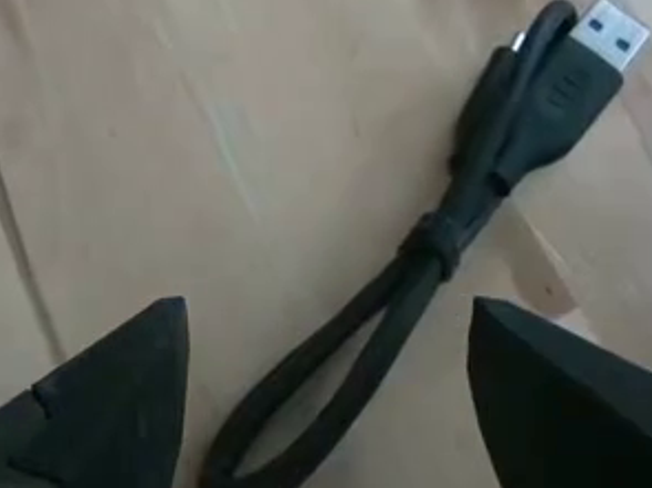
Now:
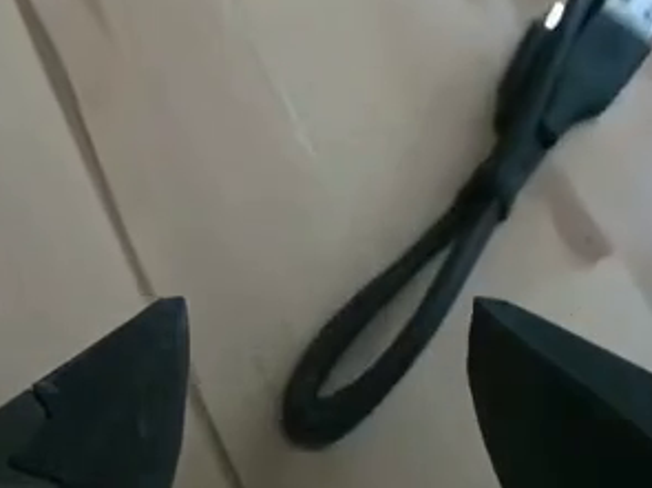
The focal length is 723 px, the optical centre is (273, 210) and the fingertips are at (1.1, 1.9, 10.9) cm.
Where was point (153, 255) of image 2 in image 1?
[67, 315]
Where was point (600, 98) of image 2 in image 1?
[562, 139]
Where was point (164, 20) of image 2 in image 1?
[92, 49]
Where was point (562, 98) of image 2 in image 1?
[520, 138]
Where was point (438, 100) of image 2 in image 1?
[389, 134]
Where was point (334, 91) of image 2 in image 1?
[275, 126]
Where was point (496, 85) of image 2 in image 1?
[454, 117]
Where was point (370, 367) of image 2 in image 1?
[301, 434]
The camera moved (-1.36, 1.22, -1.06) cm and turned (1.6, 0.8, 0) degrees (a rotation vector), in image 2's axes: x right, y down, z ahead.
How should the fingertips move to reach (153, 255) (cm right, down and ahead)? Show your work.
Match in image 1: (67, 315)
Lens distortion: small
With the camera's turn undone = (67, 315) rotated by (-1.6, -0.8, 0) degrees = (55, 336)
Shift in x = 55 - 153 = -98 px
Pixels from centre = 55 - 273 = -218 px
Depth = (focal length * move right - pixels from centre * move ahead) / shift = (723 * (-1.36) - (-218) * (-1.06)) / (-98) = (-983.28 - 231.08) / (-98) = -1214.36 / (-98) = 12.4 cm
Right of the camera = (x - centre x) * depth / focal length = (153 - 273) * 12.4 / 723 = -2.1 cm
Down from the camera = (y - centre y) * depth / focal length = (255 - 210) * 12.4 / 723 = 0.8 cm
Offset = (right, down, depth) - fingertips = (-2.1, 0.8, 12.4) - (1.1, 1.9, 10.9) = (-3.2, -1.1, 1.5) cm
Between the fingers? no
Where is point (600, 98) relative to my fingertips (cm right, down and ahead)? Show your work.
Match in image 1: (562, 139)
Lens distortion: small
With the camera's turn undone = (562, 139) rotated by (-1.6, -0.8, 0) degrees = (550, 160)
Shift in y = 160 - 98 = 62 px
Pixels from centre = 160 - 210 = -50 px
Depth = (focal length * move down - pixels from centre * move ahead) / shift = (723 * 1.22 - (-50) * (-1.06)) / 62 = (882.06 - 53) / 62 = 829.06 / 62 = 13.4 cm
Right of the camera = (x - centre x) * depth / focal length = (600 - 273) * 13.4 / 723 = 6.1 cm
Down from the camera = (y - centre y) * depth / focal length = (98 - 210) * 13.4 / 723 = -2.1 cm
Offset = (right, down, depth) - fingertips = (6.1, -2.1, 13.4) - (1.1, 1.9, 10.9) = (5.0, -4.0, 2.5) cm
Between the fingers? no
